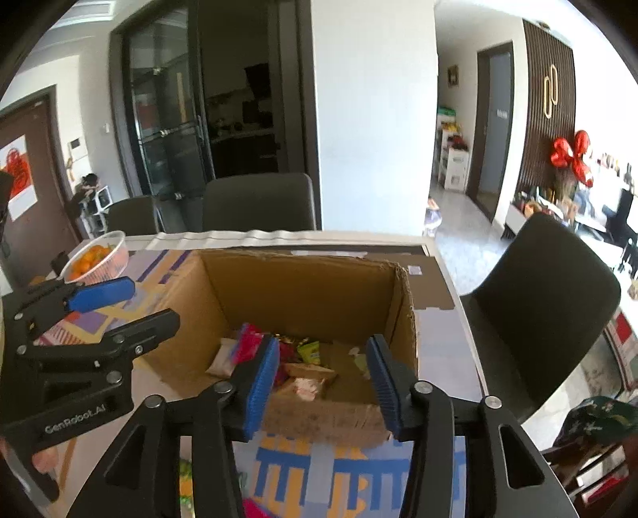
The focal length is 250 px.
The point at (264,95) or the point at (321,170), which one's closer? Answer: point at (321,170)
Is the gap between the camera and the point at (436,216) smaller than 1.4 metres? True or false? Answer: False.
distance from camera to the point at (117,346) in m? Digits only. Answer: 0.08
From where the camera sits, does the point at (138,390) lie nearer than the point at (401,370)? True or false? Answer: False.
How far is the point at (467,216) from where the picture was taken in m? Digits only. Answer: 2.34
